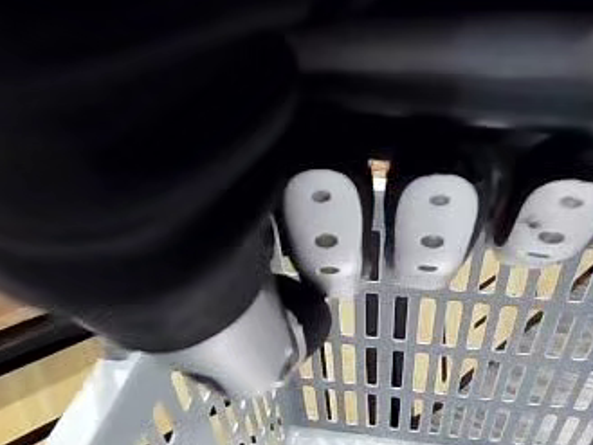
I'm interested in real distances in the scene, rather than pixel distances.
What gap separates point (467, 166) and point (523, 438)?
297 millimetres

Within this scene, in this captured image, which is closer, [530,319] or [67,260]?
[67,260]

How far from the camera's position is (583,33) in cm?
7.2

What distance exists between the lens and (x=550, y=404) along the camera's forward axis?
11.43 inches

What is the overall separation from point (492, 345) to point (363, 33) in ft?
0.802

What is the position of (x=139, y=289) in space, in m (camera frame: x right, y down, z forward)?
(-0.020, 0.009, 0.069)

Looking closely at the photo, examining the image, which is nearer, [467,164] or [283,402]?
[467,164]

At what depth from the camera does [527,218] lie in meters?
0.083

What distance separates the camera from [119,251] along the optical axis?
0.064 metres

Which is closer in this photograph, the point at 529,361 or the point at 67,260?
the point at 67,260

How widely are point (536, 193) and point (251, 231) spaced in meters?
0.041

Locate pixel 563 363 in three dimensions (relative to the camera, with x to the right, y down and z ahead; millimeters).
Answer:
(141, 74, 273)

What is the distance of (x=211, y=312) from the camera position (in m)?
0.079

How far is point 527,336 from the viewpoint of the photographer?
0.276m

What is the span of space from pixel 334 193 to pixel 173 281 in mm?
28

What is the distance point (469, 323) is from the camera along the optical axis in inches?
10.40

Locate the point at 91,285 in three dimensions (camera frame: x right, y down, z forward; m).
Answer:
(-0.025, 0.008, 0.068)

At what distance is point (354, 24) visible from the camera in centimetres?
7.7

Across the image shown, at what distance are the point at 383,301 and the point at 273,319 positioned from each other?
204 millimetres

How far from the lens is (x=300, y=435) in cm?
34.7

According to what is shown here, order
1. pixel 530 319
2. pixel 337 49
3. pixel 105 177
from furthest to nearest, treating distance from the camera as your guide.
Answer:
pixel 530 319 → pixel 337 49 → pixel 105 177

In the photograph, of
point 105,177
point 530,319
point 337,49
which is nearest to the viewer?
point 105,177

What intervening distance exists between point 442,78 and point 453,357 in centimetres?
24.3
